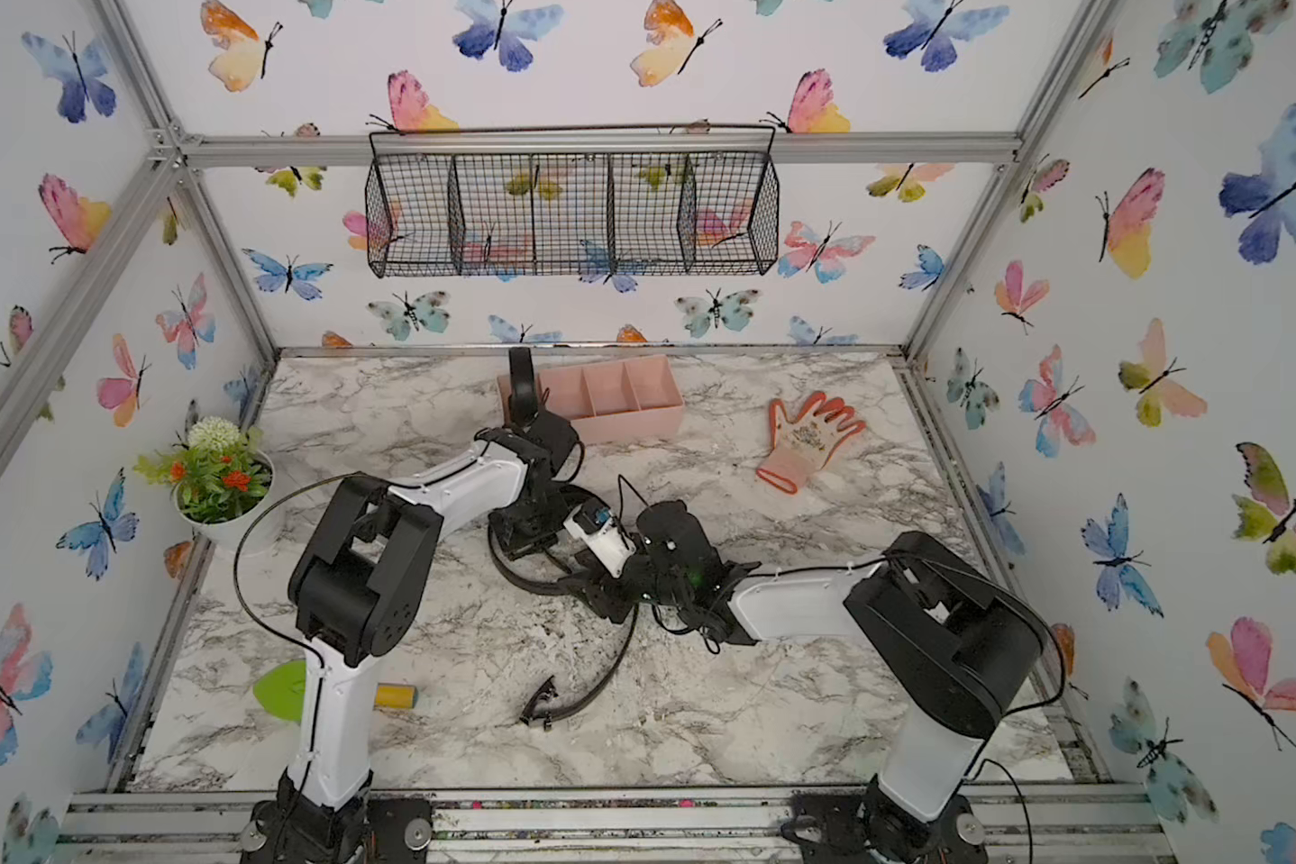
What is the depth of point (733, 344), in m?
1.284
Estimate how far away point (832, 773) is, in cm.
80.0
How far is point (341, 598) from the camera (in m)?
0.540
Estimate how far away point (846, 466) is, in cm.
107.8
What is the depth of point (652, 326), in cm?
125.9
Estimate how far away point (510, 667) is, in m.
0.873
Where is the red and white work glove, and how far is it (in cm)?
(800, 444), 109.1 cm
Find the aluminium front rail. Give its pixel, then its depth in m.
(104, 837), 0.762 m
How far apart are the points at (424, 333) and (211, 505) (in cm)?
51.6
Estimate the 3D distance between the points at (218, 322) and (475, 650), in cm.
68.5
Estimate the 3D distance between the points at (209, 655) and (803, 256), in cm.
106.8
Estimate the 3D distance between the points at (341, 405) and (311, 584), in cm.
65.1
